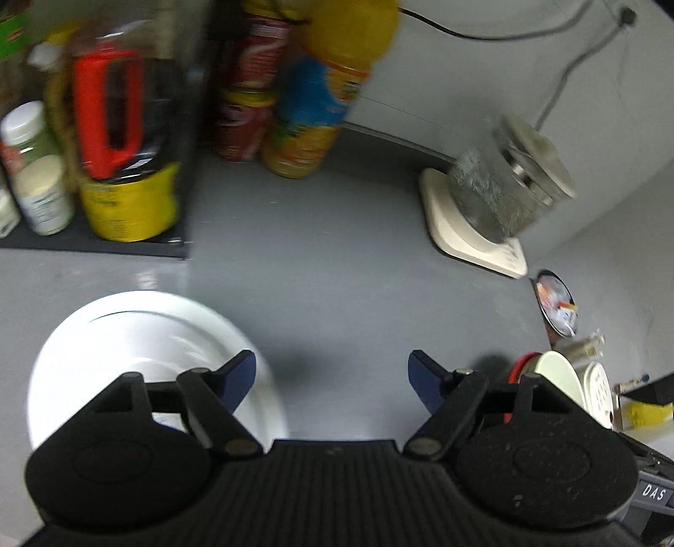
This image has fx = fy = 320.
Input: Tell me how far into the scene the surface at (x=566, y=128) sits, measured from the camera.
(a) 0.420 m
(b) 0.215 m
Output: (a) 0.420 m
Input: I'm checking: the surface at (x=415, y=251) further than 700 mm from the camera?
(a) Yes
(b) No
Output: (b) No
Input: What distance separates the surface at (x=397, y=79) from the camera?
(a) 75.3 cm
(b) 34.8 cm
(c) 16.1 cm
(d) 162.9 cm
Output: (b) 34.8 cm
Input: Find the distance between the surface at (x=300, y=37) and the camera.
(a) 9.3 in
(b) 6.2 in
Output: (a) 9.3 in
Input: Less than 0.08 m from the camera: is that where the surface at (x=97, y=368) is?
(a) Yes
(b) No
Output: (b) No
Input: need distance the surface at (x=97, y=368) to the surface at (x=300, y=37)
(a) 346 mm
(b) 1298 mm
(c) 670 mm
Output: (a) 346 mm
